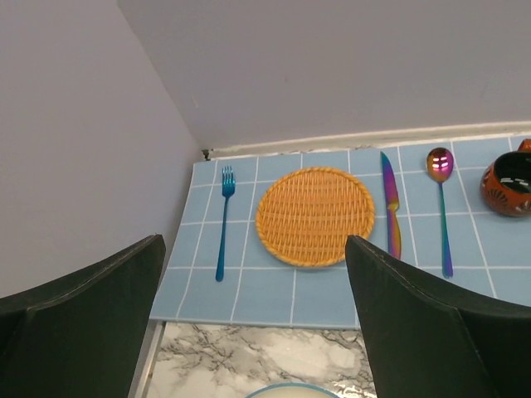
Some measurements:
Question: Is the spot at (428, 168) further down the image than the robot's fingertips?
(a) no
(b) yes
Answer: a

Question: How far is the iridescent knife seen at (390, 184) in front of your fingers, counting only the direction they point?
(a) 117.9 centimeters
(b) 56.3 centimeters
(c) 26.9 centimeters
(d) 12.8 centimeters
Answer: c

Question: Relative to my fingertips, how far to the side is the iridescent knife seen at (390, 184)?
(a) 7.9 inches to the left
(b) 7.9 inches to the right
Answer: b

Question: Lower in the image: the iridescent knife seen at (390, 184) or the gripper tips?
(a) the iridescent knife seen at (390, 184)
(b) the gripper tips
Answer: b

